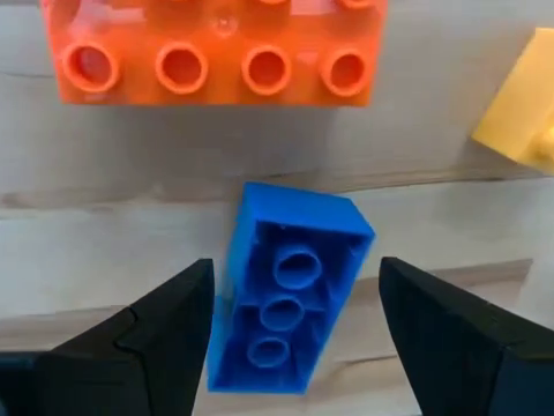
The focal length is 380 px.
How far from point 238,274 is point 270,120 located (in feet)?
0.139

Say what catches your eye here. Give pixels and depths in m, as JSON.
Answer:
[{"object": "small blue studded plastic brick", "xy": [287, 290], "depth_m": 0.102}]

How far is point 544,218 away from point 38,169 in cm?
16.5

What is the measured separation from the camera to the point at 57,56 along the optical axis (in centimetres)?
6.8

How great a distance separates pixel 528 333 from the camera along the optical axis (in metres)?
0.064

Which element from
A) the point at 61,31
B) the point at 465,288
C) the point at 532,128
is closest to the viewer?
the point at 61,31

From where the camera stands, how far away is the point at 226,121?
0.099 m

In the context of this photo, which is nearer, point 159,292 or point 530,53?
point 159,292

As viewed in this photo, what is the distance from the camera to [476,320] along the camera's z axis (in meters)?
0.069

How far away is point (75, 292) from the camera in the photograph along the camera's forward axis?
4.65 inches

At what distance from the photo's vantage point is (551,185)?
0.130 metres

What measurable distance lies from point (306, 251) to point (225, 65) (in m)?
0.048

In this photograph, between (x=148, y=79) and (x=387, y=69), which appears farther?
(x=387, y=69)

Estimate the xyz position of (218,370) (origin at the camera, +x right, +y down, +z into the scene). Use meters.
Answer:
(-0.018, 0.048, 0.111)

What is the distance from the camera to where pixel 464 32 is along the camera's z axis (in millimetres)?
98

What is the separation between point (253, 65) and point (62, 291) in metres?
0.094

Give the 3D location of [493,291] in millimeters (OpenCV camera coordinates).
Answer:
(87, 34, 152)

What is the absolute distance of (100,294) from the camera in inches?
4.73
